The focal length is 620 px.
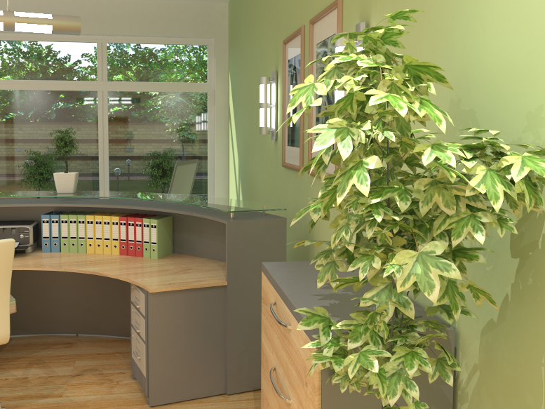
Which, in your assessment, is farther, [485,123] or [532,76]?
[485,123]

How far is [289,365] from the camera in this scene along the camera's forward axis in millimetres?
2401

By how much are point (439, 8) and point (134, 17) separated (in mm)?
7481

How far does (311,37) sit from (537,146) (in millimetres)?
2547

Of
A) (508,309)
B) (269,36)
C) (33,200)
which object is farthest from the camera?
(269,36)

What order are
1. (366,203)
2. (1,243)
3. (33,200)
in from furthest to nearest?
(33,200)
(1,243)
(366,203)

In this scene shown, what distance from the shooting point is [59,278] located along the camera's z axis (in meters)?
4.88

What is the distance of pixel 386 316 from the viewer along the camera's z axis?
1.58 m

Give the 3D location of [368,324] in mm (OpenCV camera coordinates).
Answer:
(239, 299, 1568)

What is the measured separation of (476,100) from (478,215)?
23.9 inches

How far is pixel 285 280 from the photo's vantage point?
105 inches

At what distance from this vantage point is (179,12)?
897 centimetres

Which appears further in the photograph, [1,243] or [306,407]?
[1,243]

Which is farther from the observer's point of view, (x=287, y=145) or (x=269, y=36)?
(x=269, y=36)

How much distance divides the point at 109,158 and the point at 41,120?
1119 millimetres

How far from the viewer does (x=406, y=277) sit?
4.62 feet

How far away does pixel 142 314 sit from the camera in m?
3.73

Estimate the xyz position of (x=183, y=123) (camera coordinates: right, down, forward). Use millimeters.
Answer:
(-1340, -1224, 9294)

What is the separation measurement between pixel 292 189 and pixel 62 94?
18.2 ft

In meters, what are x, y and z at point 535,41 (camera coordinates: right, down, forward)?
(0.68, -0.42, 1.60)

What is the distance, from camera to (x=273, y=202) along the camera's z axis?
551cm

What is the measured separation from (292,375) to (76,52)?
25.3ft

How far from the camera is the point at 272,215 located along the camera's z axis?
3979 millimetres
